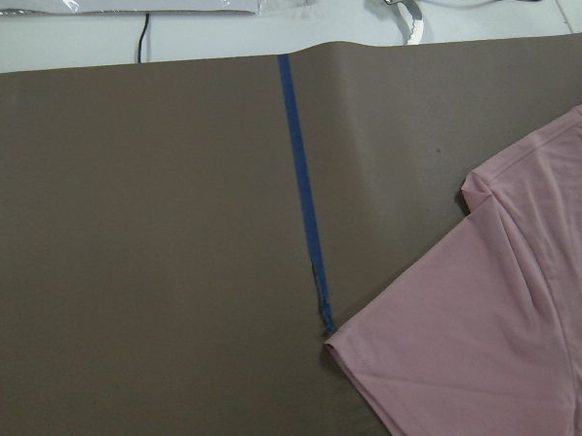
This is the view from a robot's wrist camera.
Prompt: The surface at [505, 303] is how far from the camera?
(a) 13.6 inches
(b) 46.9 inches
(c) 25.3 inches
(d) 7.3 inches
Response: a

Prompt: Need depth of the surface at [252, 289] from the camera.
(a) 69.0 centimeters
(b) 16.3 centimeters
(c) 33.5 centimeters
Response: c

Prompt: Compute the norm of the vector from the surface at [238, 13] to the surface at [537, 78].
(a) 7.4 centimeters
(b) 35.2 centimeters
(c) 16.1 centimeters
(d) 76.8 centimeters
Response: b

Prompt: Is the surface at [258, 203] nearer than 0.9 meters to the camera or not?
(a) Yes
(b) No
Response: a

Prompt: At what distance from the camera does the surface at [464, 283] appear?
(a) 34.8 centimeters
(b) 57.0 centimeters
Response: a

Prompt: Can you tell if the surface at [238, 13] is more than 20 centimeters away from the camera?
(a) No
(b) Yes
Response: b

